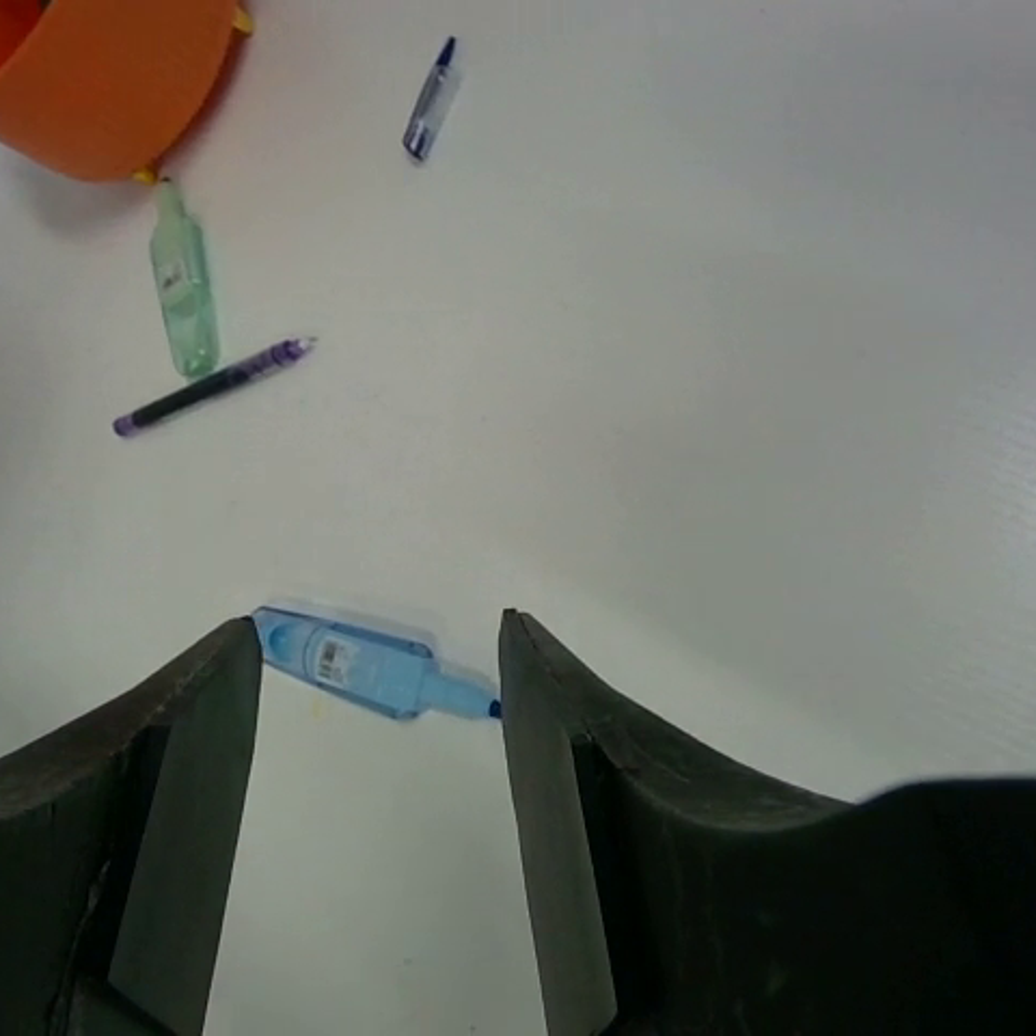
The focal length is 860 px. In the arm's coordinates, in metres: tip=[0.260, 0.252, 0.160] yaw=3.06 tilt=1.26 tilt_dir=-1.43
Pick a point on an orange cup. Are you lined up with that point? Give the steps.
Orange cup: at (93, 87)
Going straight down, the gripper lands at: (640, 699)
Offset right in the image ≈ -0.187 m
Offset up in the image ≈ 0.267 m
Image right, in the arm's axes = (cos(yaw), sin(yaw)) = (cos(3.06), sin(3.06)) = (-0.997, 0.082)
Image up, in the arm's axes = (-sin(yaw), cos(yaw)) = (-0.082, -0.997)
Move = offset right × image right + offset up × image up = -0.187 × (-0.997, 0.082) + 0.267 × (-0.082, -0.997) = (0.165, -0.282) m
New position = tip + move = (0.260, 0.252) + (0.165, -0.282) = (0.425, -0.030) m
Length of the move = √(0.165² + (-0.282)²) = 0.327 m
Lined up (within 0.02 m)? 0.327 ≥ 0.02, so no
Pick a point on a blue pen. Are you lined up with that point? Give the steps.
Blue pen: at (434, 98)
Going straight down, the gripper lands at: (640, 699)
Offset right in the image ≈ -0.053 m
Offset up in the image ≈ 0.236 m
Image right, in the arm's axes = (cos(yaw), sin(yaw)) = (cos(3.06), sin(3.06)) = (-0.997, 0.082)
Image up, in the arm's axes = (-sin(yaw), cos(yaw)) = (-0.082, -0.997)
Move = offset right × image right + offset up × image up = -0.053 × (-0.997, 0.082) + 0.236 × (-0.082, -0.997) = (0.033, -0.240) m
New position = tip + move = (0.260, 0.252) + (0.033, -0.240) = (0.293, 0.012) m
Length of the move = √(0.033² + (-0.240)²) = 0.242 m
Lined up (within 0.02 m)? 0.242 ≥ 0.02, so no
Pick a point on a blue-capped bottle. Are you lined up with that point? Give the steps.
Blue-capped bottle: at (387, 674)
Going straight down, the gripper lands at: (640, 699)
Offset right in the image ≈ -0.082 m
Offset up in the image ≈ 0.013 m
Image right, in the arm's axes = (cos(yaw), sin(yaw)) = (cos(3.06), sin(3.06)) = (-0.997, 0.082)
Image up, in the arm's axes = (-sin(yaw), cos(yaw)) = (-0.082, -0.997)
Move = offset right × image right + offset up × image up = -0.082 × (-0.997, 0.082) + 0.013 × (-0.082, -0.997) = (0.081, -0.020) m
New position = tip + move = (0.260, 0.252) + (0.081, -0.020) = (0.341, 0.232) m
Length of the move = √(0.081² + (-0.020)²) = 0.083 m
Lined up (within 0.02 m)? 0.083 ≥ 0.02, so no
